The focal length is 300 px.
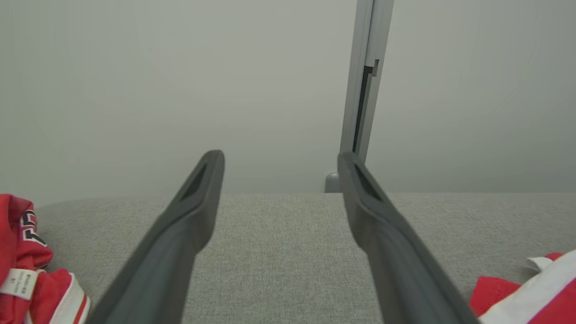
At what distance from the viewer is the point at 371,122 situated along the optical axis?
64.4cm

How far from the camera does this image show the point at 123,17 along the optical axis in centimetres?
52.1

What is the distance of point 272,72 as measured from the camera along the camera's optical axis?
0.581 m

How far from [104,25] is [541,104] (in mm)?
909

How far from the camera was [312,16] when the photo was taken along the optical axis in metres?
0.534

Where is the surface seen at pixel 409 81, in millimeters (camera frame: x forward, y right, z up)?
(602, 252, 166)

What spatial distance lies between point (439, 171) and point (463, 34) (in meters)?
0.310

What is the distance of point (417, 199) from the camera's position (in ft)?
1.356

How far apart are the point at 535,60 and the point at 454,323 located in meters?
0.754

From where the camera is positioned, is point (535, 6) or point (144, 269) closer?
point (144, 269)

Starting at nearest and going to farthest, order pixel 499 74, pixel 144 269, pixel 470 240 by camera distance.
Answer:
pixel 144 269 < pixel 470 240 < pixel 499 74

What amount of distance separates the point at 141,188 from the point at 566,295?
2.368ft

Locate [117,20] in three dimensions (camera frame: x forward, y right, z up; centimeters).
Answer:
(52.3, -31.3, 25.9)

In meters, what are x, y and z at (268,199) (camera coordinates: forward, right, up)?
(0.403, -0.026, -0.051)

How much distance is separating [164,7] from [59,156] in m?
0.407

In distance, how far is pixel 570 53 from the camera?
57.8cm

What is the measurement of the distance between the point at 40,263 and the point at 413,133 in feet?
2.139

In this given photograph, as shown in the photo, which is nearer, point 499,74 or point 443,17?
point 443,17

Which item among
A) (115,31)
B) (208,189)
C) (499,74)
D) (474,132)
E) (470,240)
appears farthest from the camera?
(474,132)

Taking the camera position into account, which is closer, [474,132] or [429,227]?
[429,227]

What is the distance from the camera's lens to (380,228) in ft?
0.246

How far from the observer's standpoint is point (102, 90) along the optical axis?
58.2cm

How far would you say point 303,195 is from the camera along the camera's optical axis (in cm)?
41.3
